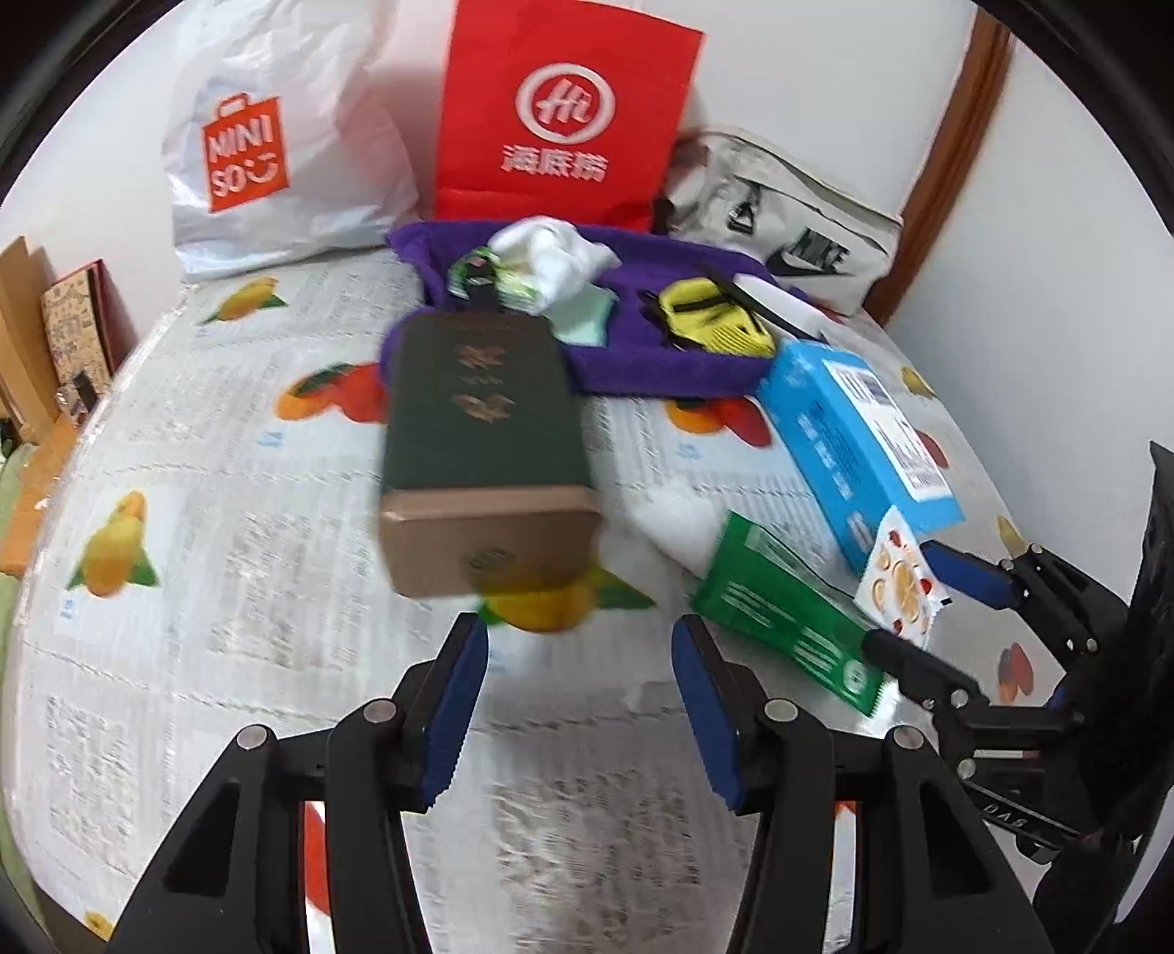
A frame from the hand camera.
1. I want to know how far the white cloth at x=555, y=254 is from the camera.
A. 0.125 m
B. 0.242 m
B.
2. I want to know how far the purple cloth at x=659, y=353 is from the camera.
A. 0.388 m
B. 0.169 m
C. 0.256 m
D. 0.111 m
C.
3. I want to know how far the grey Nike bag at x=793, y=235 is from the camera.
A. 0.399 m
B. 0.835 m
A.
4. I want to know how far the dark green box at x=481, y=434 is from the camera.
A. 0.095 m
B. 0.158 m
B.
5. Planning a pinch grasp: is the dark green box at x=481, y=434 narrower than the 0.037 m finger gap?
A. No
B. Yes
A.
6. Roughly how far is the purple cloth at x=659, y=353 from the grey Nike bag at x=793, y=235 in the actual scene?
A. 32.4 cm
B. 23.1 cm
A.
